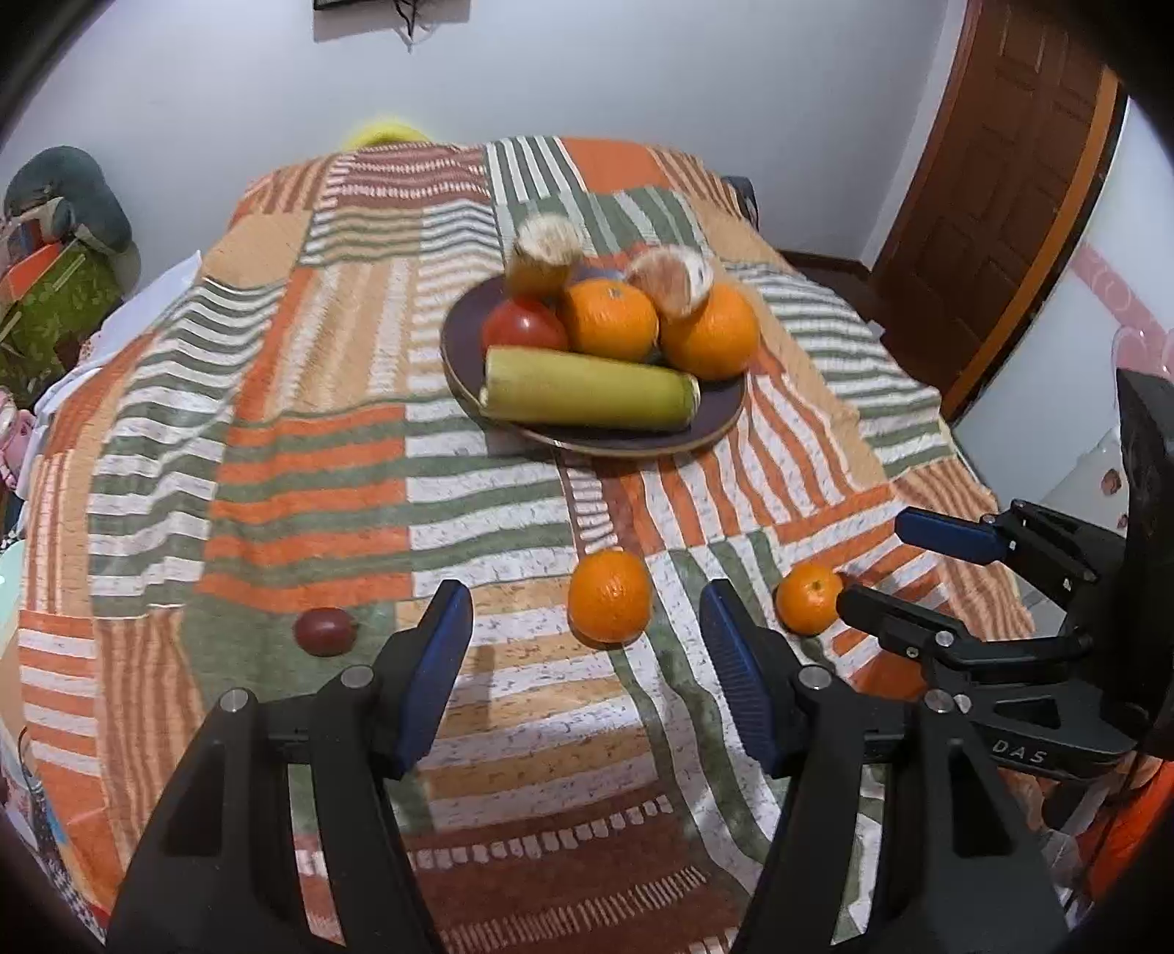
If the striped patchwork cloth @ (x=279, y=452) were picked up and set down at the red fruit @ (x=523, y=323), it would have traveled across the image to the right.
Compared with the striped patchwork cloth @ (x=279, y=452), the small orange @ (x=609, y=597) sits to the right in the photo.
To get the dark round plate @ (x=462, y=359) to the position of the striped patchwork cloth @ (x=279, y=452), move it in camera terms 0.10 metres left, 0.05 metres down and 0.04 metres back.
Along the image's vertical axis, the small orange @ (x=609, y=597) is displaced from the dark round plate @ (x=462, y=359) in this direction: down.
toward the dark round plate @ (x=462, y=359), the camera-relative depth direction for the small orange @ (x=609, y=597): farther
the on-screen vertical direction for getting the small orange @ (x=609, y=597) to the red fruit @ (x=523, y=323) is up
